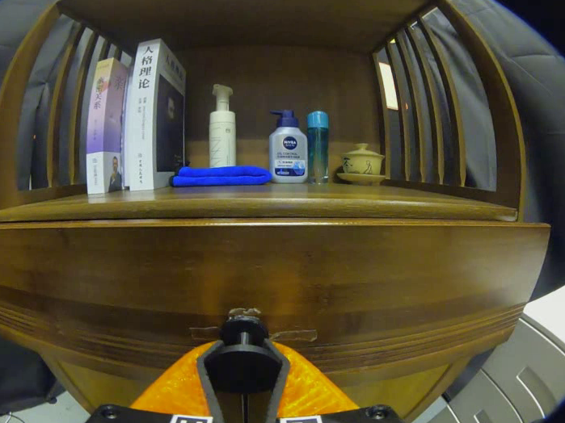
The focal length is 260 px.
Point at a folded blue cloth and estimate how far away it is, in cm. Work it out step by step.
Pixel: (221, 176)
Opposite edges: (173, 177), (271, 174)
Size in pixels = √((271 − 173)² + (177 − 174)²) = 98 px
True size ≈ 13.6 cm
Distance = focal length × true size / size in pixels = 260 × 13.6 / 98 = 36.1 cm
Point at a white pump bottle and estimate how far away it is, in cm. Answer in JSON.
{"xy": [221, 131], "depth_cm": 38.1}
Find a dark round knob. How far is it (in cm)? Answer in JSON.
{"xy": [243, 331], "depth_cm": 14.0}
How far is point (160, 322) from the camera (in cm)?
15.8
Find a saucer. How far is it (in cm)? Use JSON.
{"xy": [362, 177], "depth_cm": 40.2}
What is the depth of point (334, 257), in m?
0.138
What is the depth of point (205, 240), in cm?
13.7
